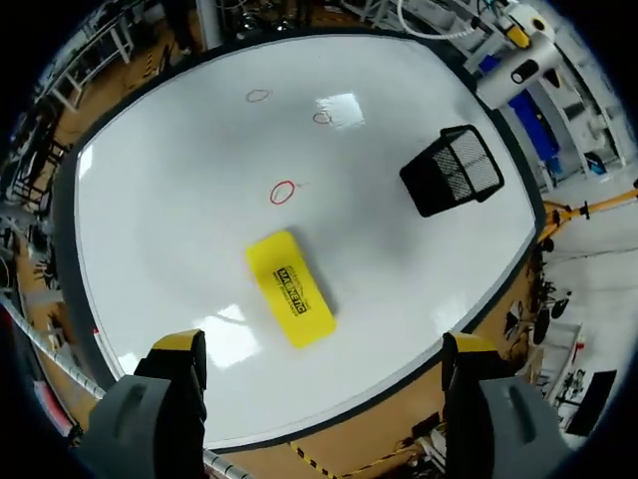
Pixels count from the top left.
pixel of the eraser: column 290, row 301
point column 230, row 392 camera depth: 18.5 cm.
